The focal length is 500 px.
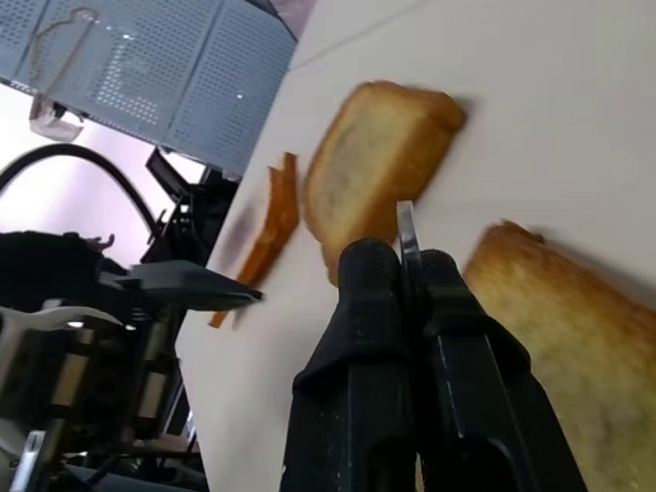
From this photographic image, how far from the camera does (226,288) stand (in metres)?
0.215

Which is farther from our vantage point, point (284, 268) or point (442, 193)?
point (284, 268)

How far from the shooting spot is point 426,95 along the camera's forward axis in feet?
0.894

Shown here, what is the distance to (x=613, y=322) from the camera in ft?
0.424

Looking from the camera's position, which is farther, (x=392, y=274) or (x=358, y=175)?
(x=358, y=175)

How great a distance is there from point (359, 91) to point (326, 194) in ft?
0.273

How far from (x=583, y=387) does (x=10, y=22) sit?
143.3 cm

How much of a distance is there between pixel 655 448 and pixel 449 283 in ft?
0.242

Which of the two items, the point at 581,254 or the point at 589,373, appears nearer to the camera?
the point at 589,373

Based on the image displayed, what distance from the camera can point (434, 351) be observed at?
6.7 cm

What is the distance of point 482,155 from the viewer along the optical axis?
0.251 m

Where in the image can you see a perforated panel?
(127, 61)

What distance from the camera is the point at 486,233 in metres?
0.189

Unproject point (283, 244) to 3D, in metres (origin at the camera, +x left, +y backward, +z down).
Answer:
(0.038, -0.431, -0.002)

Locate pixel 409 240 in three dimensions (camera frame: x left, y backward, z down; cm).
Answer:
(-1.7, -10.0, -0.1)

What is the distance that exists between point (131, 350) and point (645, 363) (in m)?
0.204

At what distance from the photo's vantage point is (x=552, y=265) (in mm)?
156

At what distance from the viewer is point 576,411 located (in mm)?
131
